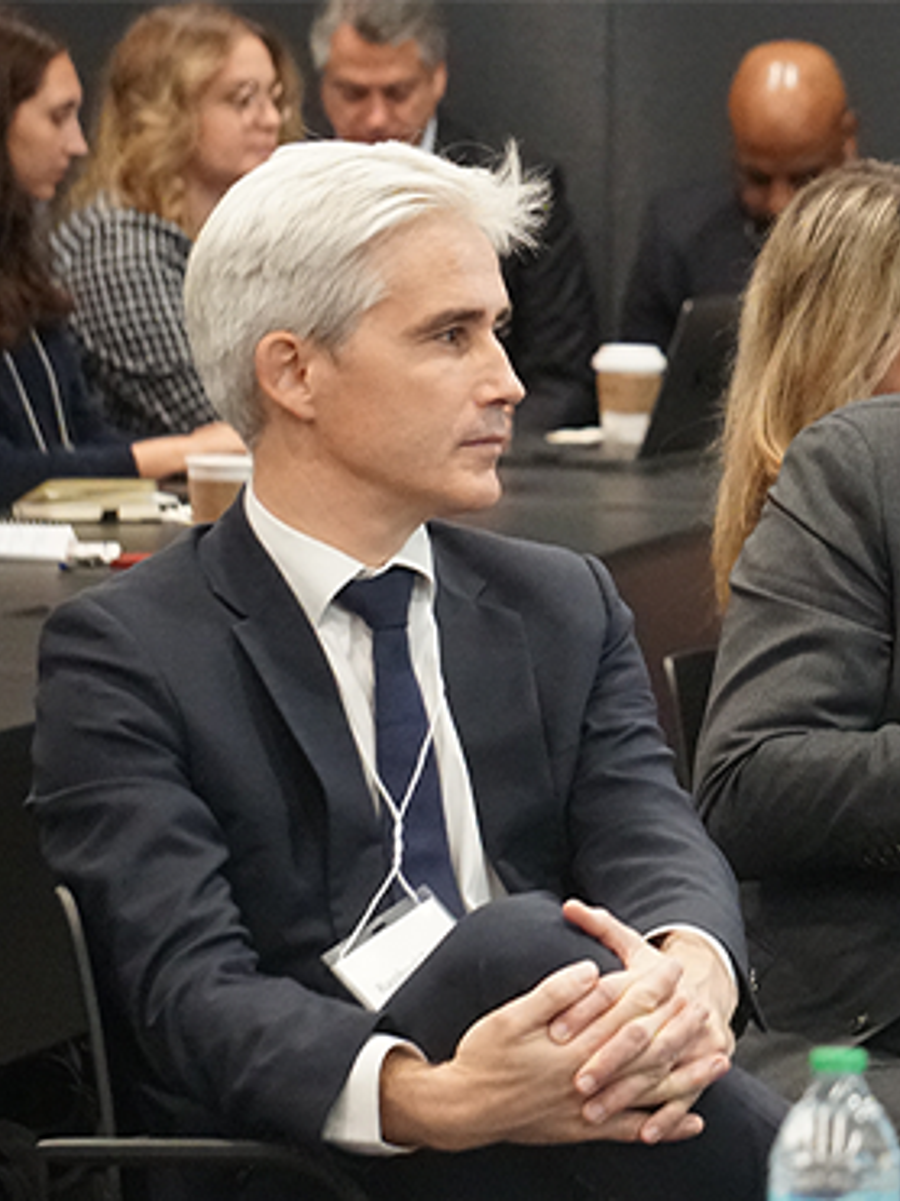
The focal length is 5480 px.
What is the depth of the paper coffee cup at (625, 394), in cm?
1305.0
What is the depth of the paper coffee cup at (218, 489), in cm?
839.6
